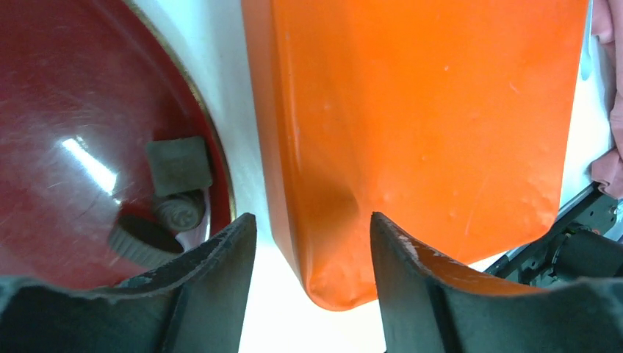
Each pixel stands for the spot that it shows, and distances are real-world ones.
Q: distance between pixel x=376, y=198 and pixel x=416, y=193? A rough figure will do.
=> around 1 inch
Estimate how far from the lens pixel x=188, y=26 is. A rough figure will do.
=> around 6 inches
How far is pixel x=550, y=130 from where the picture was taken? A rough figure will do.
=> around 8 inches
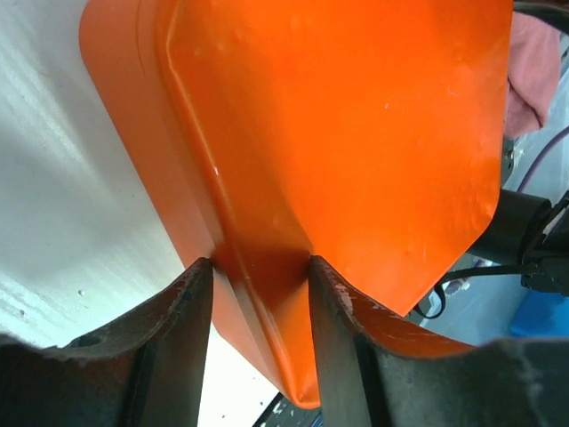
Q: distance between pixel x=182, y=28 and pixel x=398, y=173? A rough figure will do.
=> around 4 inches
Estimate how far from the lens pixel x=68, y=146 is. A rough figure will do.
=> around 5 inches
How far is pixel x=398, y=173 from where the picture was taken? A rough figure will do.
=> around 6 inches
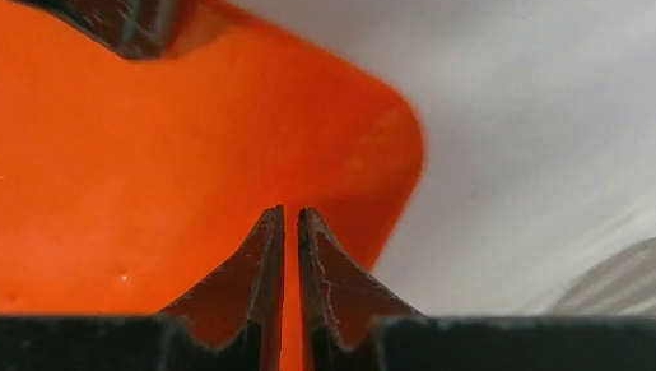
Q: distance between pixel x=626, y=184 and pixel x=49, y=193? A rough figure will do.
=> around 9 inches
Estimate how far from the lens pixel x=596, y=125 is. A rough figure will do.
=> around 9 inches
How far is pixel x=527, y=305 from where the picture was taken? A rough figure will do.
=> around 10 inches
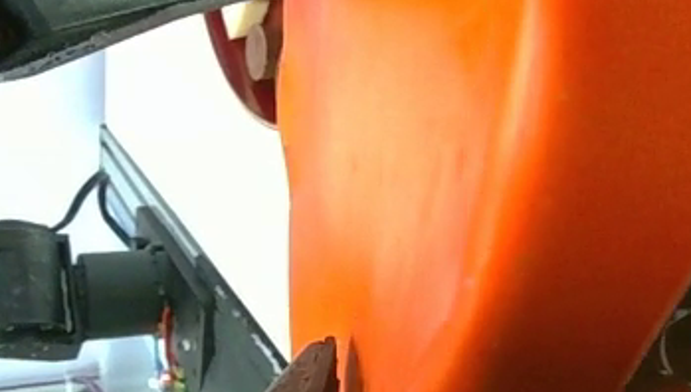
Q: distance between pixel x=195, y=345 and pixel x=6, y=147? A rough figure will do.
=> around 16 inches
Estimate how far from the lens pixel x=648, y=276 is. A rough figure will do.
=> around 2 inches
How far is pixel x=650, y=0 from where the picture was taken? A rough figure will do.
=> around 2 inches
